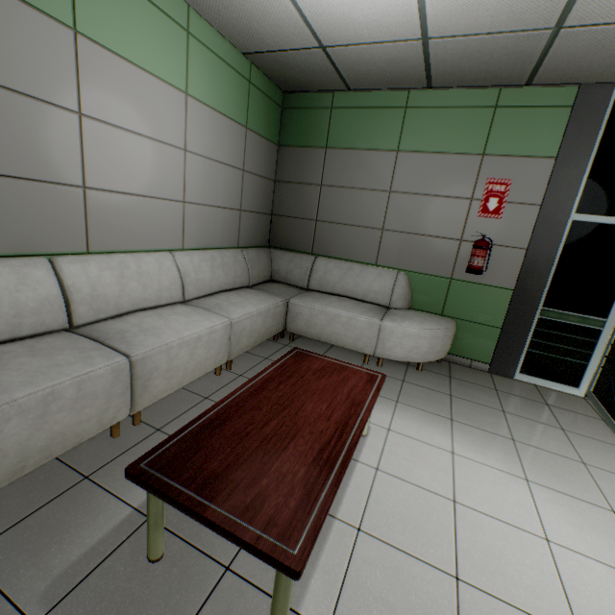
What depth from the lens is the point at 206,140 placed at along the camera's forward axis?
3.31m

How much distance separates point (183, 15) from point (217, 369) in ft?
10.6

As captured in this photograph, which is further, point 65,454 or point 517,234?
point 517,234

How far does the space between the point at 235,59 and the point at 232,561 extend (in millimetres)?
4470

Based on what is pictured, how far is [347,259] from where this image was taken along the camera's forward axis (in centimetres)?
454

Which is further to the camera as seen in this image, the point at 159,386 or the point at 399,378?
the point at 399,378

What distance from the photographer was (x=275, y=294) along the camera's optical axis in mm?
4117

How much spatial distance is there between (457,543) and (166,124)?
3851mm

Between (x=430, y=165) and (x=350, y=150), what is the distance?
1093mm

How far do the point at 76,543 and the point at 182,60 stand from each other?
12.0 feet

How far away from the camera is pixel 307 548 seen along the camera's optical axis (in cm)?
104

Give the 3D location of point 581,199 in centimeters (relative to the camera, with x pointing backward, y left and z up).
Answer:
(-338, -302, 119)

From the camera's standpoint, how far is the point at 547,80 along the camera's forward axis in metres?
3.16

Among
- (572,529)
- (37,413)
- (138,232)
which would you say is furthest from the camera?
(138,232)

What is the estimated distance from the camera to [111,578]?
1.33m

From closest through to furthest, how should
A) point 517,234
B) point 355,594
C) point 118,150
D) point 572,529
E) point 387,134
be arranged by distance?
point 355,594, point 572,529, point 118,150, point 517,234, point 387,134

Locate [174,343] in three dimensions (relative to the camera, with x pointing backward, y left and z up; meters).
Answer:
(-2.34, 1.01, -0.27)

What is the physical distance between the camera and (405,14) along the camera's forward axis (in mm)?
2500

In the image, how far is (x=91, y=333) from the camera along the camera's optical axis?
2195 millimetres

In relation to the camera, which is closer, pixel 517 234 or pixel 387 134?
pixel 517 234

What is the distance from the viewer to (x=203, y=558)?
1.45 m

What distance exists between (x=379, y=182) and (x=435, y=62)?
1.34 m

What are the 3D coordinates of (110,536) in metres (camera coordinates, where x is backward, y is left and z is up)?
(-1.49, 0.96, -1.11)
